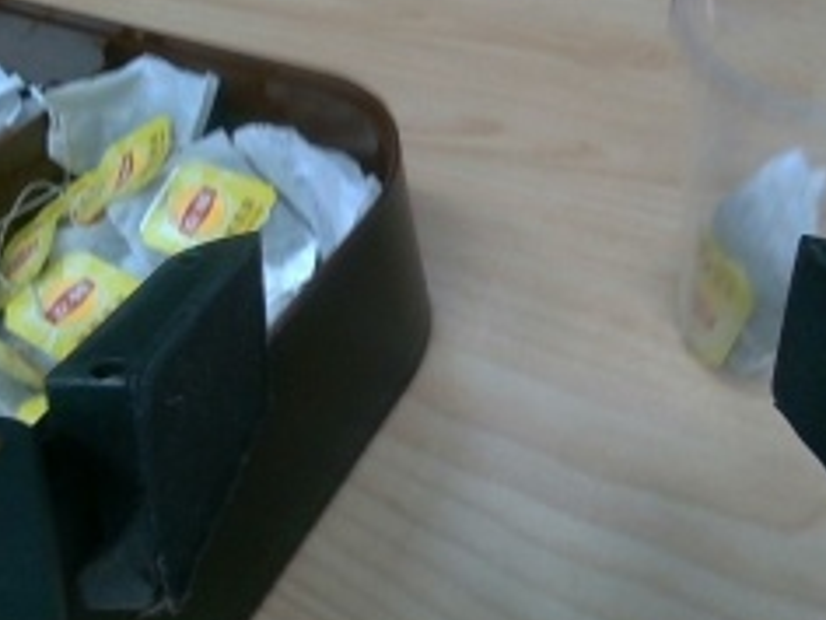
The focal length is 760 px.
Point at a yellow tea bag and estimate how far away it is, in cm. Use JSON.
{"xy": [215, 204], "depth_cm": 20.4}
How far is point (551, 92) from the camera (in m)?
0.288
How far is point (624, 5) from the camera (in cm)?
32.6
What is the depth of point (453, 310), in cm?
22.2
